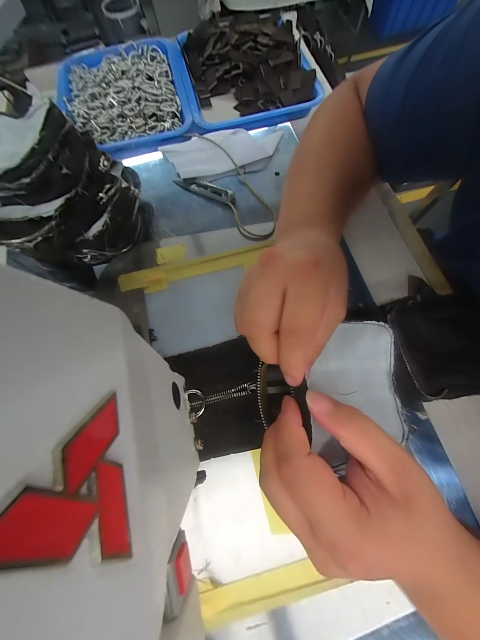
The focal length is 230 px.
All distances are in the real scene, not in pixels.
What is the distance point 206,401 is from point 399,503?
0.569 ft

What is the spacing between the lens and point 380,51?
62.40 inches

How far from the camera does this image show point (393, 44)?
157.6 centimetres

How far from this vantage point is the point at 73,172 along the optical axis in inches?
9.47

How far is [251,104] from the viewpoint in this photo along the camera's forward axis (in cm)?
40.7

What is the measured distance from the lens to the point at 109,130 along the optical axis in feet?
1.249

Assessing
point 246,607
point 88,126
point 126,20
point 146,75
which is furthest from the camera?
point 126,20

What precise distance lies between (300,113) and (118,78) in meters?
0.331

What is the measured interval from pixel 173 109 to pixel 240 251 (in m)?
0.307

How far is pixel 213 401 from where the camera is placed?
0.799ft

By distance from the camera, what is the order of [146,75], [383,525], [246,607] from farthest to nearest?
[146,75] → [246,607] → [383,525]

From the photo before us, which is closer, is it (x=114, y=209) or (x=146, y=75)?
(x=114, y=209)

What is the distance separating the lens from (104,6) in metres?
1.435

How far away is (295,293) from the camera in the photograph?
13.9cm

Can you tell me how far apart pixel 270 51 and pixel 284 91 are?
80 mm

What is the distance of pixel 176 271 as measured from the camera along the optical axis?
297 mm

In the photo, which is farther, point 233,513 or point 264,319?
point 233,513

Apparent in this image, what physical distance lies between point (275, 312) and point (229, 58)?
0.540 m

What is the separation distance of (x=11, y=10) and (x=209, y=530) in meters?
0.730

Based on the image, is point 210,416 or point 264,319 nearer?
point 264,319

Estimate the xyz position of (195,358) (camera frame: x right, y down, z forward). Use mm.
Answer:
(-51, 44, 261)

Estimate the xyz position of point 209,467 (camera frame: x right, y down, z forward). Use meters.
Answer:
(-0.030, 0.147, 0.227)

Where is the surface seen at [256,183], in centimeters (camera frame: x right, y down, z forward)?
(2.4, -20.3, 33.7)
